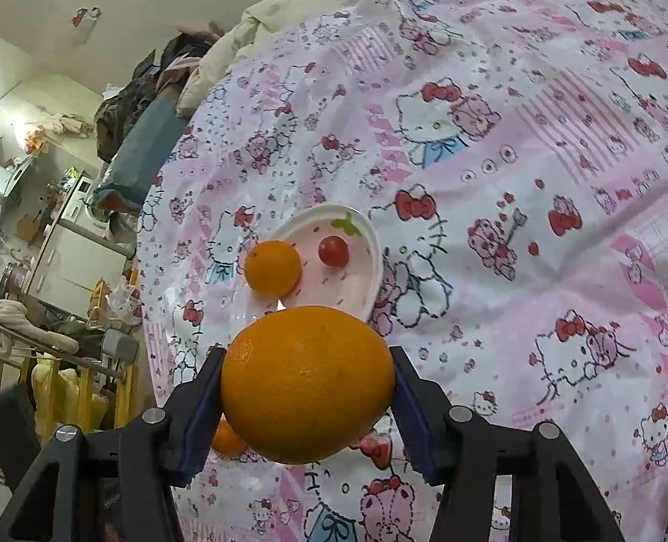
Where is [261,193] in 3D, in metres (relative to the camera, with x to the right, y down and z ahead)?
(-0.107, -0.118, 0.461)

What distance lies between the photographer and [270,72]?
564mm

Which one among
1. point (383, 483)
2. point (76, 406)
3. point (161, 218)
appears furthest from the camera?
point (76, 406)

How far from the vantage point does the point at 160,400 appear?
46.5 cm

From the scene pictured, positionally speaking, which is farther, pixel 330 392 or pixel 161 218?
pixel 161 218

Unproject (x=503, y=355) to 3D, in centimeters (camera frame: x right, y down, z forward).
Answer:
(11.9, 5.8, 19.5)

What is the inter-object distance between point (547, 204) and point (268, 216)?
1.098 feet

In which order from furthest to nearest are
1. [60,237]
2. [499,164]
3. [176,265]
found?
[60,237] → [176,265] → [499,164]

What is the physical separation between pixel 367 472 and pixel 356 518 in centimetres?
4.1

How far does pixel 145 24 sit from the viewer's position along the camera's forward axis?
968 millimetres

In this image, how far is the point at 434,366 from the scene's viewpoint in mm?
221

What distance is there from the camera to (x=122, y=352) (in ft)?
5.276

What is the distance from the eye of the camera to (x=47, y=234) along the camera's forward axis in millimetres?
1768

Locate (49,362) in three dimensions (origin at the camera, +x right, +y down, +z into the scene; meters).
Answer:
(-1.623, 0.535, 1.224)

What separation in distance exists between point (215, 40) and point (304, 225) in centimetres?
118.9

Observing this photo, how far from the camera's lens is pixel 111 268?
2191 millimetres

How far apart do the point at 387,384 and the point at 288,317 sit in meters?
0.040

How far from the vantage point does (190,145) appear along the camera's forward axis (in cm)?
58.0

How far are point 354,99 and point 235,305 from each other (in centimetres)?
31.8

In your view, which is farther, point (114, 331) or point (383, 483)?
point (114, 331)

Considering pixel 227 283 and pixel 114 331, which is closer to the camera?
pixel 227 283

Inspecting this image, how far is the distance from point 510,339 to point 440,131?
221mm

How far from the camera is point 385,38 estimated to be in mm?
381
